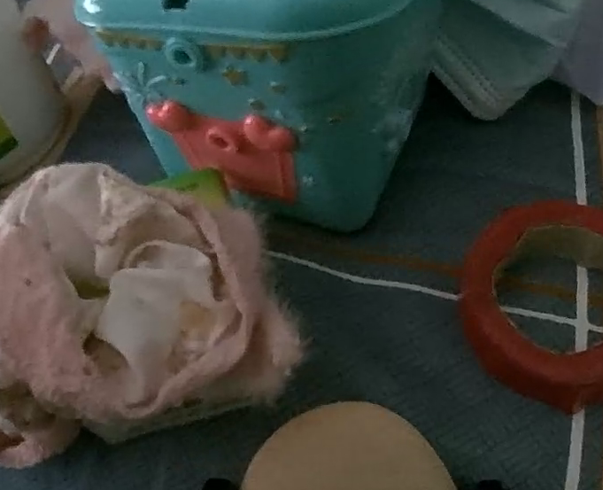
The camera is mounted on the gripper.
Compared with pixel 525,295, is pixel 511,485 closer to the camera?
Yep
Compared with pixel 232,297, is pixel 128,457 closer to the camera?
Nope
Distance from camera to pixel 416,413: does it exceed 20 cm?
Nope
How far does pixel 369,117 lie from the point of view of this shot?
12.4 cm
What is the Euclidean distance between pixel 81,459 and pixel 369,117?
11.2 cm
